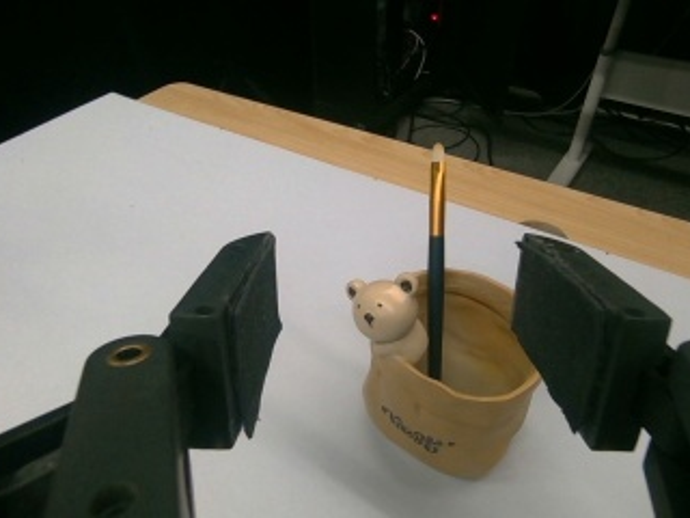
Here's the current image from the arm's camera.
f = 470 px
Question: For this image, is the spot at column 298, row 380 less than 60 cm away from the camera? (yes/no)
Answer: yes

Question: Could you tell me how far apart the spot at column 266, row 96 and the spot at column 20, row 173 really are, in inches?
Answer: approx. 48.0 in

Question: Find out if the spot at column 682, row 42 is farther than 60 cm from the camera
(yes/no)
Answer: yes

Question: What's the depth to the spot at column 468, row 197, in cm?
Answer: approx. 43.4 cm

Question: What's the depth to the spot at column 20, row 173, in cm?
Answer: approx. 47.9 cm

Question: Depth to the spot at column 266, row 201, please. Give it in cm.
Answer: approx. 41.5 cm

